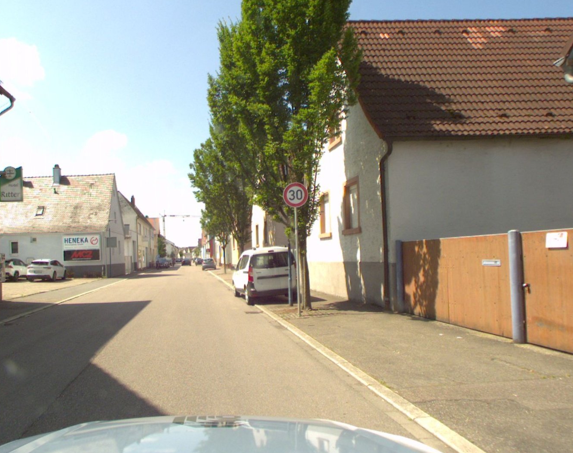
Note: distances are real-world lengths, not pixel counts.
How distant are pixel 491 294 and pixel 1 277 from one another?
48.0ft

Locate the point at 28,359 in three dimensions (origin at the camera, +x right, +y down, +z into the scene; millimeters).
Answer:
(-4100, 2070, 5831)

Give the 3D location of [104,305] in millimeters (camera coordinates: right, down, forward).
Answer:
(-6172, 2619, 12989)

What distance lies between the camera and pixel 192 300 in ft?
47.8

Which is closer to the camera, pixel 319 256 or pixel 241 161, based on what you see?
pixel 241 161

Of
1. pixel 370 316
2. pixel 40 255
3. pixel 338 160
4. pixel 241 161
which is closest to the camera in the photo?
pixel 370 316

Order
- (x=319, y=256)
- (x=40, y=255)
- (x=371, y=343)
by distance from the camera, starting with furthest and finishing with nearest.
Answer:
1. (x=40, y=255)
2. (x=319, y=256)
3. (x=371, y=343)

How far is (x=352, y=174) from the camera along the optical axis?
43.0ft

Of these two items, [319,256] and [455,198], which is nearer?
[455,198]

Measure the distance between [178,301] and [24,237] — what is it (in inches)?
969

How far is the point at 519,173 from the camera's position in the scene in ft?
38.7

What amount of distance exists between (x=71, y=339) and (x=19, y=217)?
3114 centimetres

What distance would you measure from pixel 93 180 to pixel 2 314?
2748 cm

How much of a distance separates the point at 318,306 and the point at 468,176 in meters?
4.81

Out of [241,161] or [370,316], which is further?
[241,161]

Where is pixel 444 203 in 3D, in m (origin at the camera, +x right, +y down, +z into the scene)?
(3.67, -0.51, 11.29)

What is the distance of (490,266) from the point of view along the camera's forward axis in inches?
310

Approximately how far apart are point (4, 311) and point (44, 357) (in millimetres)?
7418

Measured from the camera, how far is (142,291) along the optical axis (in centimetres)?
1798

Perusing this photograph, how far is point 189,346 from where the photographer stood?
22.7 feet

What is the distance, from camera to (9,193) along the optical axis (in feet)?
45.2

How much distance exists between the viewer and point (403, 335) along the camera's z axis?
7.71 m

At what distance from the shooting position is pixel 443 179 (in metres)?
11.3
